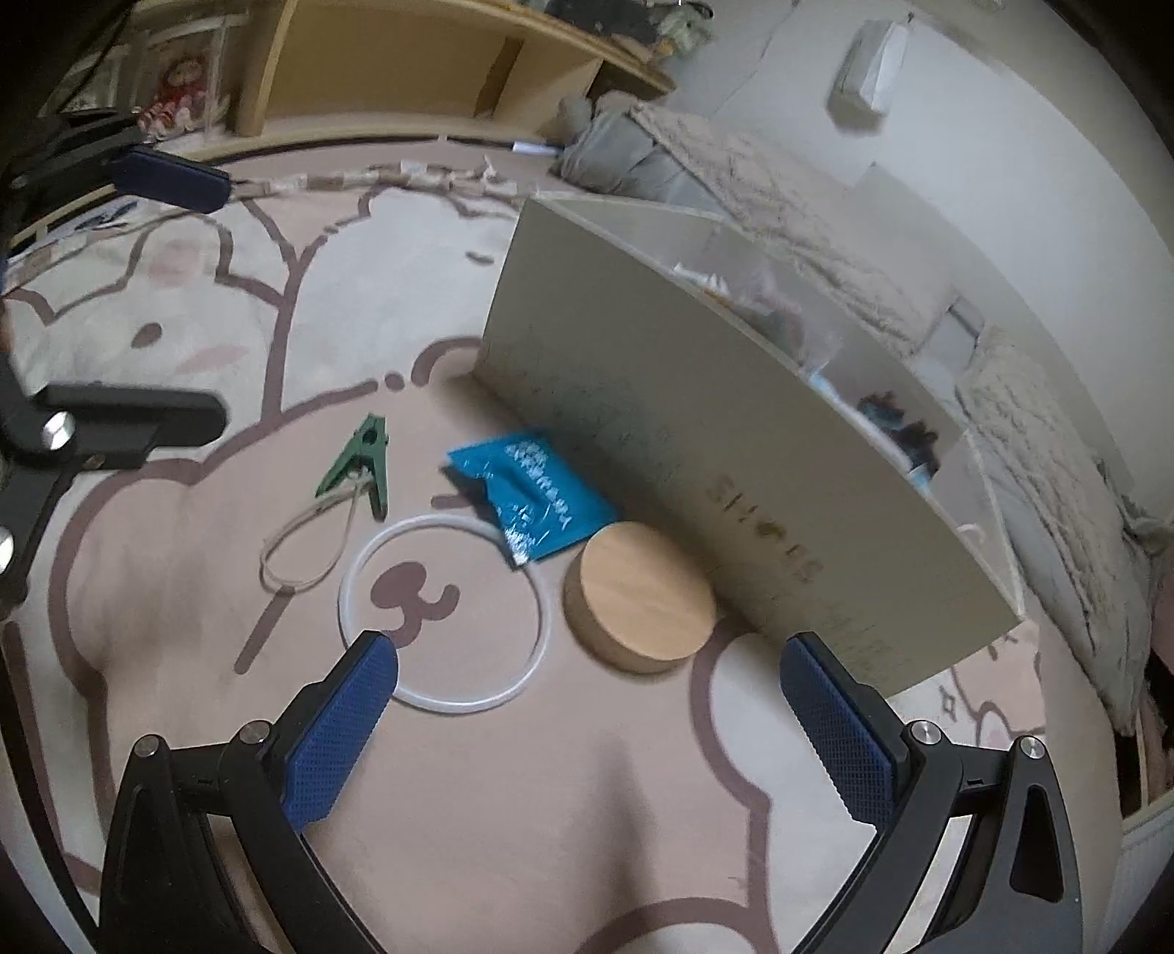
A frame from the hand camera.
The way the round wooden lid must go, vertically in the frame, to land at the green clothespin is up.
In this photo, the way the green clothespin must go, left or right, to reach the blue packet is right.
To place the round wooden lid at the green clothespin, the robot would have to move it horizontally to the left in the image.
